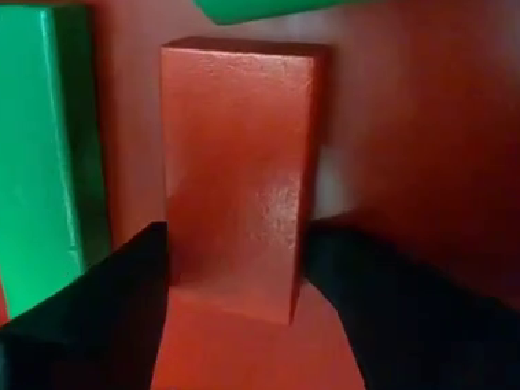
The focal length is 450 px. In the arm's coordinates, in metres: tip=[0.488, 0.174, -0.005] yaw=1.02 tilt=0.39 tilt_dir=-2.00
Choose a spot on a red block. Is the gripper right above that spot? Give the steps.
Red block: pixel (242, 170)
Going straight down, the gripper lands at: (262, 245)
Gap right in the image ~ -0.002 m
Gap up in the image ~ 0.025 m
Image right, in the arm's axes = (cos(yaw), sin(yaw)) = (cos(1.02), sin(1.02)) = (0.523, 0.852)
Image up, in the arm's axes = (-sin(yaw), cos(yaw)) = (-0.852, 0.523)
Move = gap right * image right + gap up * image up = -0.002 * (0.523, 0.852) + 0.025 * (-0.852, 0.523) = (-0.022, 0.011) m
New position = tip + move = (0.488, 0.174) + (-0.022, 0.011) = (0.466, 0.185) m
Length of the move = sqrt((-0.022)**2 + 0.011**2) = 0.025 m
Lined up (within 0.02 m)? 0.025 >= 0.02, so no
